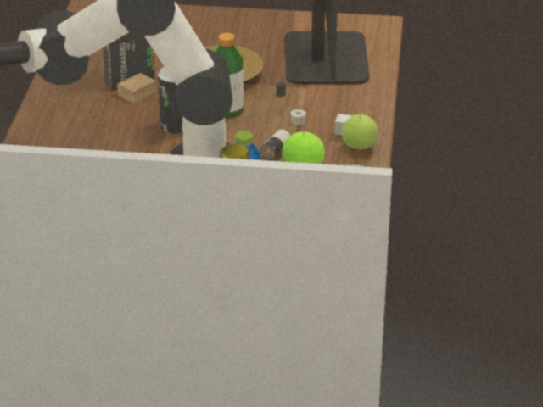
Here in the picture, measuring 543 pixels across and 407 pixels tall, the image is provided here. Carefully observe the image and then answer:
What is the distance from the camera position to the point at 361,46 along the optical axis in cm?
338.7

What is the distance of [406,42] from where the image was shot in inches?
194.34

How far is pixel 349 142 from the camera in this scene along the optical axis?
3034 millimetres

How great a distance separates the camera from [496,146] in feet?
14.527

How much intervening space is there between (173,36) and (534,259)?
59.09 inches

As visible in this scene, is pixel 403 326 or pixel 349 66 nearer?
pixel 349 66

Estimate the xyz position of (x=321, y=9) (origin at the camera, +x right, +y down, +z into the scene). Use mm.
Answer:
(100, -391, 3267)

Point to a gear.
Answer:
[298, 117]

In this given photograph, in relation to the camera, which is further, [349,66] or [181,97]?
[349,66]

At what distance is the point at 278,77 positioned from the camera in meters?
3.291

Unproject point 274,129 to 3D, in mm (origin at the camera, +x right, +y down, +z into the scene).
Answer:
(6, -143, 3116)

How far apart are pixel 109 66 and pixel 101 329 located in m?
0.667

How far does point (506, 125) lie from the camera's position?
4.524 m

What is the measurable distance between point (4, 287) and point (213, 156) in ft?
1.506

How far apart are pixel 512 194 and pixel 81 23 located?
170.3cm

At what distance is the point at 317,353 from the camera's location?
2735 mm

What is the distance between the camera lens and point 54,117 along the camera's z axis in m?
3.150

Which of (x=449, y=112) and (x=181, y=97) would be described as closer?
(x=181, y=97)

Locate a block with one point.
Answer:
[137, 88]
